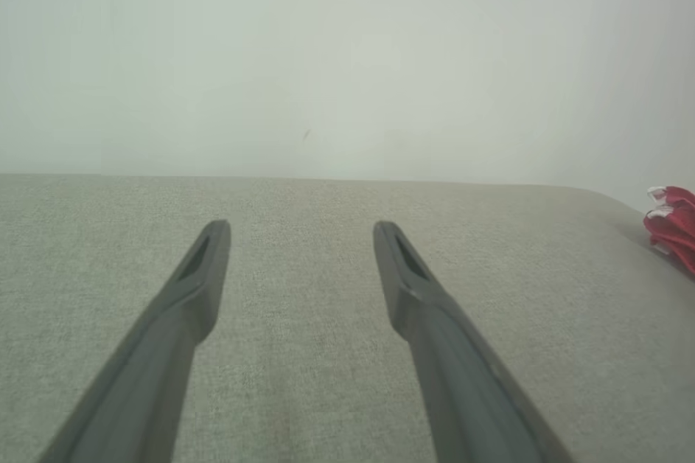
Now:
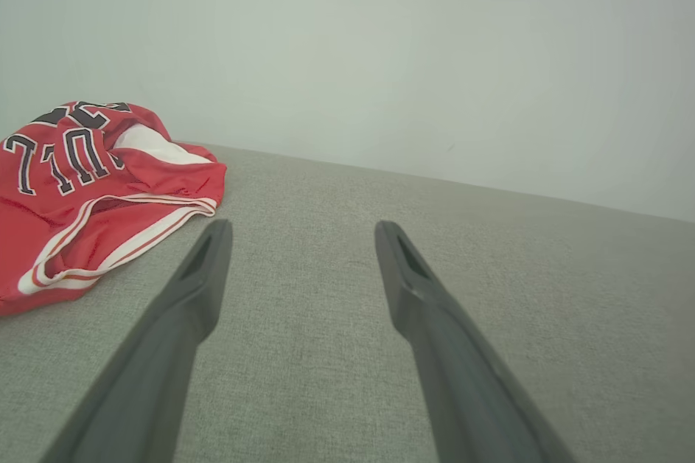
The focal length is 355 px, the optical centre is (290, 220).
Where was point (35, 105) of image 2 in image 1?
out of view
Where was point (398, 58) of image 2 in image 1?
[225, 30]
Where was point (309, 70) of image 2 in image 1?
[107, 46]
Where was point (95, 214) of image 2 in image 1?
out of view
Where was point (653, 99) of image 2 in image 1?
[496, 74]
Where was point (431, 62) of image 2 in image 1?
[267, 35]
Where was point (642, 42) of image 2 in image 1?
[484, 13]
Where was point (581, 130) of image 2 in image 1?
[434, 110]
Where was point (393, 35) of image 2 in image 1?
[214, 0]
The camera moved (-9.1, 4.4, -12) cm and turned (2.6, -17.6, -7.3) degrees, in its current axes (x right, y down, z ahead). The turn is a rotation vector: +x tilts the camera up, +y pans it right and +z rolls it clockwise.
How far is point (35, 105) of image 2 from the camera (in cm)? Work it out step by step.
In image 1: out of view, so can't triangulate
Depth by eye ≈ 67.8 cm
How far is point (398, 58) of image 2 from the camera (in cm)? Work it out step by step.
In image 1: (225, 30)
Lens distortion: small
Corrected for the turn = (225, 30) rotated by (-2.6, 17.6, 7.3) degrees = (358, 50)
Disparity in x = 358 - 398 = -40 px
Pixels from centre = 358 - 290 = 68 px
Depth = (focal length * move right - pixels from centre * move ahead) / disparity = (355 * (-9.1) - 68 * (-12)) / (-40) = (-3230.5 - (-816)) / (-40) = -2414.5 / (-40) = 60.4 cm
